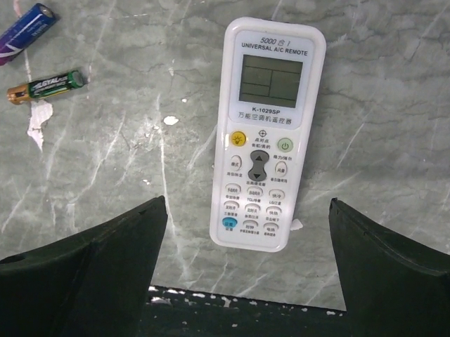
To get the blue-purple battery near <38, 19> more centred, should the arm rotate the camera a bit right?
no

In the camera's view, which way would the white remote control need to slide to line up with the blue-purple battery near <38, 19>: right or left?
left

